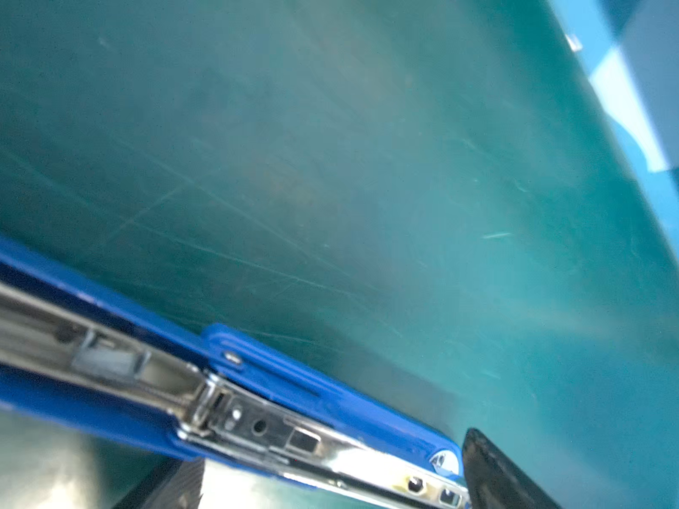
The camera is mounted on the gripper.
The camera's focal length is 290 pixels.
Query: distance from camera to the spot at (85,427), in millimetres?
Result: 70 millimetres
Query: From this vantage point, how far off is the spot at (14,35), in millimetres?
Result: 70 millimetres
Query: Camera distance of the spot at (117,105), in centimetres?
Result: 8.0 centimetres
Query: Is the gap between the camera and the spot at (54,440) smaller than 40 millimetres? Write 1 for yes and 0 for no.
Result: 0
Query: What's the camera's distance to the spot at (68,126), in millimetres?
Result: 75 millimetres
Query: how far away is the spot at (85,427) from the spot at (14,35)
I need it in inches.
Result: 3.6 inches
